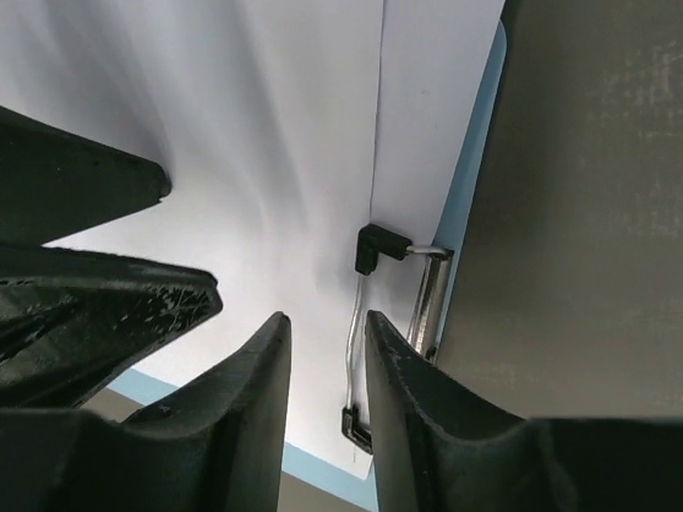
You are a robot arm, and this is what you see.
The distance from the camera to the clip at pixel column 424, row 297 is 15.3 cm.
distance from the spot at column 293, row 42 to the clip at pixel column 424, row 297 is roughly 8.5 cm
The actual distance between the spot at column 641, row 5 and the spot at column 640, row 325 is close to 8.1 cm.
